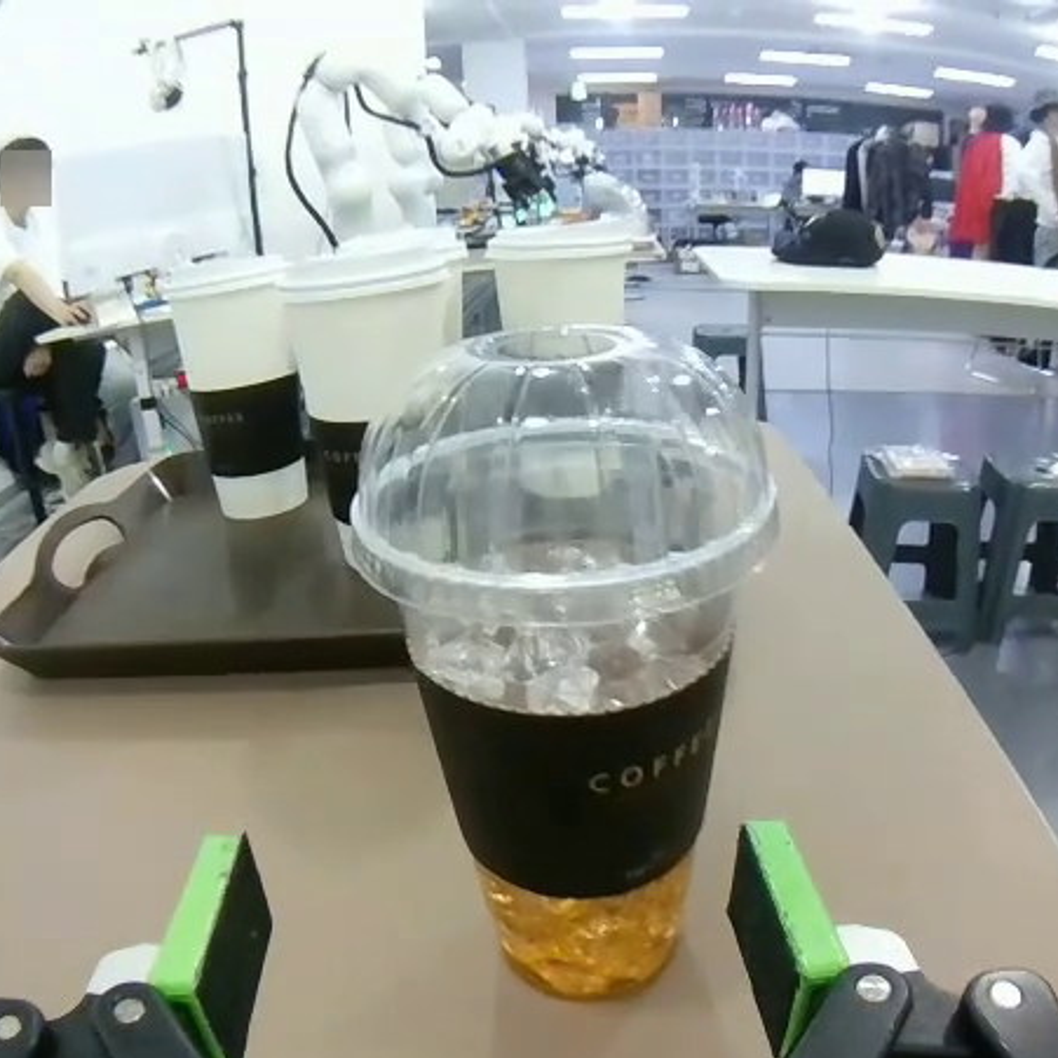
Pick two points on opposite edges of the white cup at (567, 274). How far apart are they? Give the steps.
Actual size: about 7.5 cm
Edge pixels: (497, 278), (623, 272)
Apparent size = sqrt((623 - 497)^2 + (278 - 272)^2) = 126 px
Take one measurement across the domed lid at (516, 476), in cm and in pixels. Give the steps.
Actual size: about 8.1 cm
Edge pixels: (362, 476), (768, 476)
Apparent size = 768 - 362 = 406 px
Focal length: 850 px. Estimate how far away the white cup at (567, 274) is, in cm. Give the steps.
Distance = focal length * actual size / apparent size = 850 * 7.5 / 126 = 50.6 cm
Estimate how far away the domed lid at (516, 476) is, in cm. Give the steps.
Distance = focal length * actual size / apparent size = 850 * 8.1 / 406 = 17.0 cm
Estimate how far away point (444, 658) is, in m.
0.17
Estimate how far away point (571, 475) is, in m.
0.15
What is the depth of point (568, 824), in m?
0.18
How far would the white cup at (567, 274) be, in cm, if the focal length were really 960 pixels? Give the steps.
Distance = focal length * actual size / apparent size = 960 * 7.5 / 126 = 57.1 cm
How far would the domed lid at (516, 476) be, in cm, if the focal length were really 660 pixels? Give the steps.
Distance = focal length * actual size / apparent size = 660 * 8.1 / 406 = 13.2 cm
